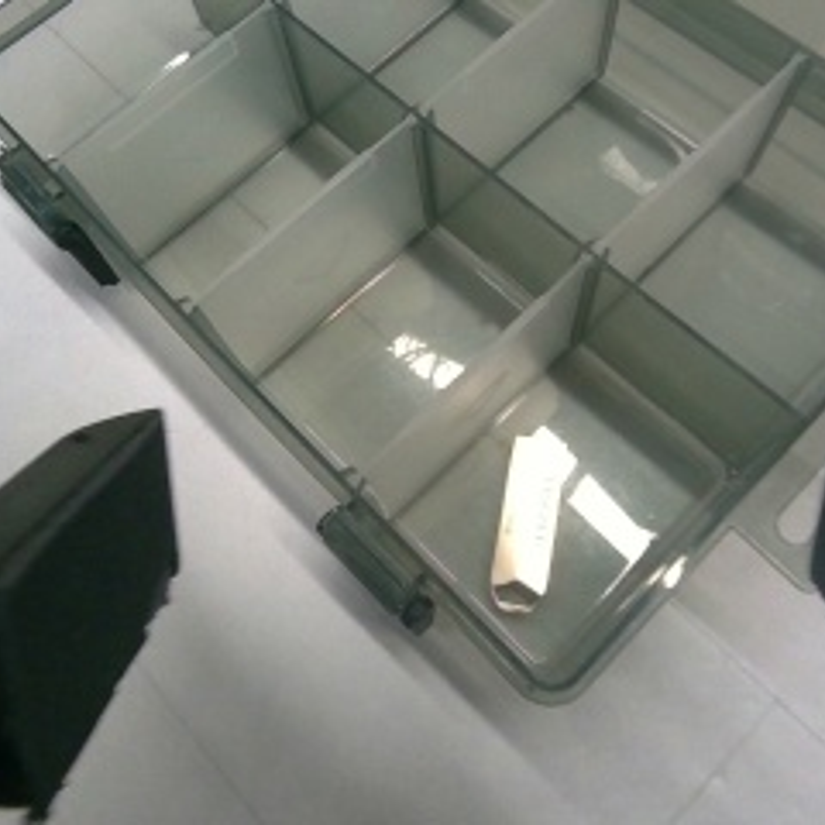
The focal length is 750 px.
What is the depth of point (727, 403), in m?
0.14
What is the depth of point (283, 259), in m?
0.15
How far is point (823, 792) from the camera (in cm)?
14.4
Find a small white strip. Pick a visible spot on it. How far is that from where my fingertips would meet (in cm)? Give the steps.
Where the fingertips would meet: at (484, 455), depth ≈ 11.2 cm
Small white strip: at (531, 517), depth ≈ 15.9 cm
Ahead = object depth - fingertip depth = 15.9 - 11.2 = 4.7 cm
Right of the fingertips ≈ 1.4 cm
Down from the fingertips ≈ 1.6 cm
Distance = √(ahead² + right² + down²) = √(4.7² + 1.4² + 1.6²) = 5.2 cm
